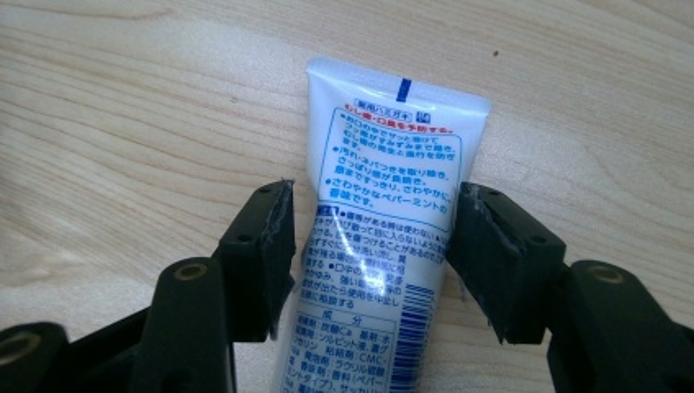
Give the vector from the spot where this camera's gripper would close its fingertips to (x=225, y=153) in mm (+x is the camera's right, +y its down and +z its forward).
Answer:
(-52, -24, 13)

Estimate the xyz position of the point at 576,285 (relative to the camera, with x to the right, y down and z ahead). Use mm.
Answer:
(42, 16, 64)

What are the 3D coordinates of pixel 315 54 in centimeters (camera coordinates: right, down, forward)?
(-1.1, -5.2, 12.9)

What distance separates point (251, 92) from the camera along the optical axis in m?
0.13

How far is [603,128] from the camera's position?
0.12 meters

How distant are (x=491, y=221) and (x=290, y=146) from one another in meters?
0.07

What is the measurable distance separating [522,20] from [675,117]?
63 mm

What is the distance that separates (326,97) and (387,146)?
0.02 meters

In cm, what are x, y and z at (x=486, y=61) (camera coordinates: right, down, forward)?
(5.1, -4.9, 12.7)

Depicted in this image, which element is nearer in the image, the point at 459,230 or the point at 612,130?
the point at 459,230

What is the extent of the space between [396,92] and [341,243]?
0.152ft

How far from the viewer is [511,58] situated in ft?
0.42

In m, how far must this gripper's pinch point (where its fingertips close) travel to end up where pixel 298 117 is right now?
0.05

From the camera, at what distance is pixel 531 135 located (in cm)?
12.4

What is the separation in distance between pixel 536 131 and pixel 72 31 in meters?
0.17

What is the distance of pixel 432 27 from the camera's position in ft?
0.42

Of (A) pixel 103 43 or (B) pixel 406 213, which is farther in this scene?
(A) pixel 103 43

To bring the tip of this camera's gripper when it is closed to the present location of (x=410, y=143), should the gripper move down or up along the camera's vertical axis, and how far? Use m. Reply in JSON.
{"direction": "up", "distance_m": 0.022}

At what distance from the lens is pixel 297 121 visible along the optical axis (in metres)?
0.13

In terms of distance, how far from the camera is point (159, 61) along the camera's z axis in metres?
0.13

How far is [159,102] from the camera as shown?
0.13m

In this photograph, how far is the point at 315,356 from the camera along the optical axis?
0.09 m

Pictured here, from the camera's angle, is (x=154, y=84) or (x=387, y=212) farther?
(x=154, y=84)

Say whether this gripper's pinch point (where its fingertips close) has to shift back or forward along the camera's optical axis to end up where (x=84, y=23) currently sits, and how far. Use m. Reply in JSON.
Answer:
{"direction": "forward", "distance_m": 0.019}
